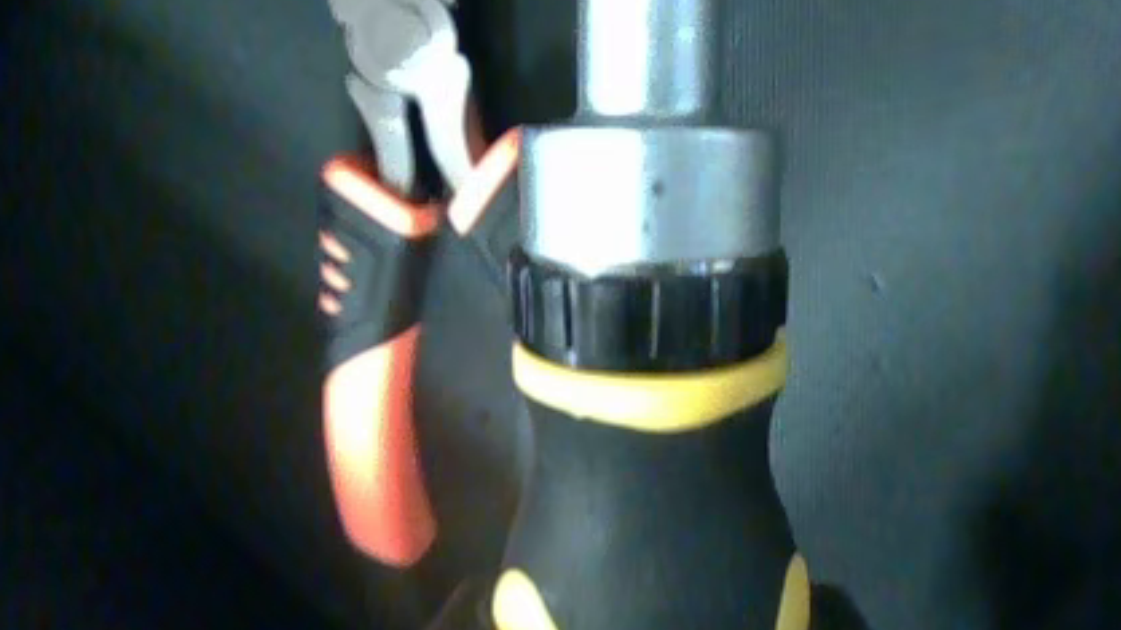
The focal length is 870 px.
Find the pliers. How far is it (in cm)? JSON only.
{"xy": [384, 205], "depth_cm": 12.9}
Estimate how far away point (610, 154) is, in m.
0.065
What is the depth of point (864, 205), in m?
0.137
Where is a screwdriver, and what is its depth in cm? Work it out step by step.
Pixel: (653, 591)
Endpoints: (513, 310), (784, 310)
Apparent span = 784 - 513 = 271 px
True span ≈ 2.2 cm
Distance from the camera = focal length * true span / apparent span = 870 * 2.2 / 271 = 7.1 cm
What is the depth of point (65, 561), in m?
0.136
